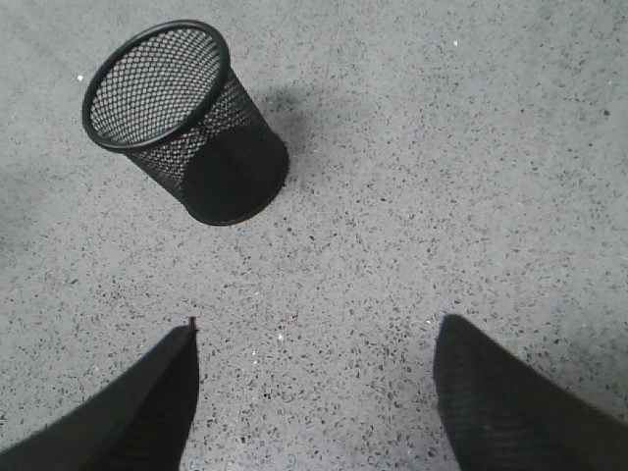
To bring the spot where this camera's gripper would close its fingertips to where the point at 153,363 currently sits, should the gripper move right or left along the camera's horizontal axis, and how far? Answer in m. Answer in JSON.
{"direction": "left", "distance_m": 0.032}

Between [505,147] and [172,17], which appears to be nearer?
[505,147]

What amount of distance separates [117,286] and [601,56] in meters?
0.341

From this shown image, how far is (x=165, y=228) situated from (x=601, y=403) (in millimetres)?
275

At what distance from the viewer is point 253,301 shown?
0.291m

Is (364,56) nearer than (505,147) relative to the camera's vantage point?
No

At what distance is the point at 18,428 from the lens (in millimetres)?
301

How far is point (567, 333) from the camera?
230 millimetres

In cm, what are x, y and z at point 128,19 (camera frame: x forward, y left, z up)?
(47.8, 18.7, 20.3)

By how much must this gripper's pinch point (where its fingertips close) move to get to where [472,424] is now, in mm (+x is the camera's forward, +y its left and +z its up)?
(-24, -29, -6)

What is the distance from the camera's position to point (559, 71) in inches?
11.71

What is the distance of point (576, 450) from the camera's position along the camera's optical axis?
6.2 cm

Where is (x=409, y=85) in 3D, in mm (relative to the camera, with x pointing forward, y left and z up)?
(330, -63, 95)

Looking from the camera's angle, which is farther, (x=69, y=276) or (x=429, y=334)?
(x=69, y=276)

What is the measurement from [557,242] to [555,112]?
0.278ft

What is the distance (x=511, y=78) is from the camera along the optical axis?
12.06 inches

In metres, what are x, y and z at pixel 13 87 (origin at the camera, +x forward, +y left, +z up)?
(0.485, 0.305, 0.138)

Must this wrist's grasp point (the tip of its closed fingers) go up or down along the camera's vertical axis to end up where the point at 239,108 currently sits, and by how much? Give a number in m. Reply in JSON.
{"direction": "up", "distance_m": 0.097}

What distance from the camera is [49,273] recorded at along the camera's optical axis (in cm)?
35.3

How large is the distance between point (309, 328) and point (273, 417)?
0.165ft

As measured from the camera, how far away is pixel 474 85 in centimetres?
31.3

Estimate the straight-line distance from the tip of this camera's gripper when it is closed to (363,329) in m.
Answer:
0.149

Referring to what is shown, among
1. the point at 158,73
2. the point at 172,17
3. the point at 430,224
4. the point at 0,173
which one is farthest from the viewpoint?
the point at 172,17

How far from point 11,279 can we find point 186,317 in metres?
0.161

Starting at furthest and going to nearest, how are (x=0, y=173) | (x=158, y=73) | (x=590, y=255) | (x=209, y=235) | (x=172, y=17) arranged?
(x=172, y=17) > (x=0, y=173) > (x=209, y=235) > (x=158, y=73) > (x=590, y=255)

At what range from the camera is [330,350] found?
0.262 metres

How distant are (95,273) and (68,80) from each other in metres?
0.224
